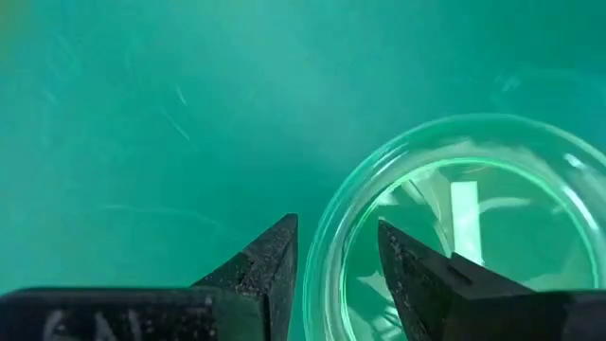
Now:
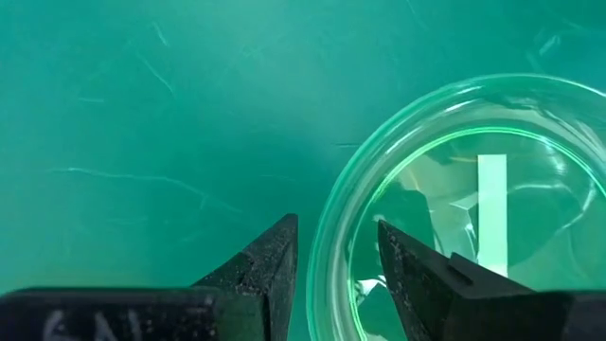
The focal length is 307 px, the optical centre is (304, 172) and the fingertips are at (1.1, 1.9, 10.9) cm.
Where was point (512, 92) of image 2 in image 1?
[479, 129]
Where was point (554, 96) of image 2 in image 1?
[516, 132]
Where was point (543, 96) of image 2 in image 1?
[506, 132]
